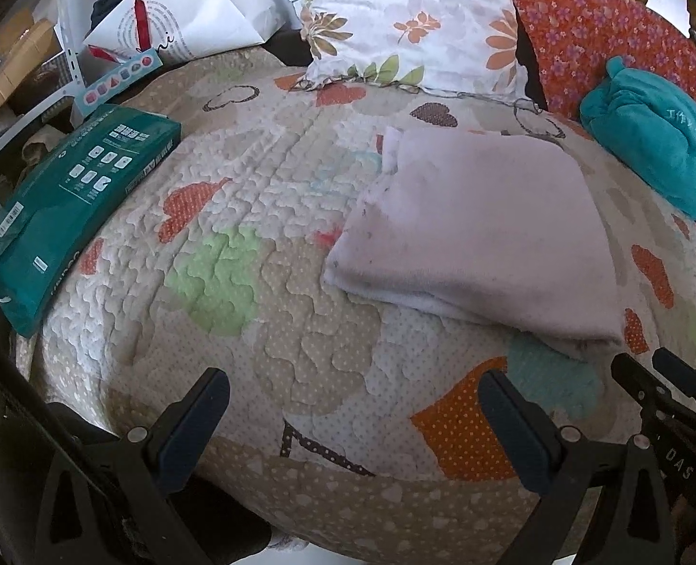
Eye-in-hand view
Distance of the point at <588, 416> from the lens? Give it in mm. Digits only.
135
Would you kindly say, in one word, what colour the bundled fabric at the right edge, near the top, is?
Teal
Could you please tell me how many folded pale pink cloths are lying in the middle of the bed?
There is one folded pale pink cloth.
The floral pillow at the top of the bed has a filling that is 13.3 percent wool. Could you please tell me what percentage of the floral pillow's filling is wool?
13.3 percent
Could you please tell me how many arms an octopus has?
An octopus has eight arms.
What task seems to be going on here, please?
It looks like a cloth is being folded on a bed.
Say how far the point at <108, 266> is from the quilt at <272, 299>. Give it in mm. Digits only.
181
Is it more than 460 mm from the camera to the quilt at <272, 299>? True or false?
False.
